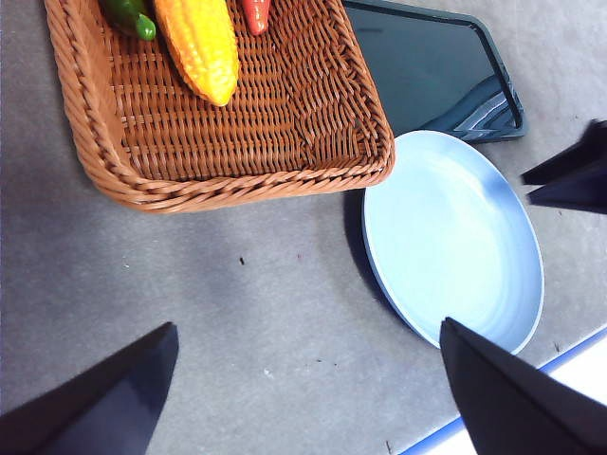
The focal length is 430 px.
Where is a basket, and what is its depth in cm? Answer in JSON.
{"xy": [237, 186], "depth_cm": 22.9}
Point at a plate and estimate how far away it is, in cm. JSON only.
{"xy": [455, 238], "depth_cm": 39.8}
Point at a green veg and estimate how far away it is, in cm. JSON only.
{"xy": [128, 14], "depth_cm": 25.7}
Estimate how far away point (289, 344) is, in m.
0.285
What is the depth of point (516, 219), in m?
0.432
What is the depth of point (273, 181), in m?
0.242
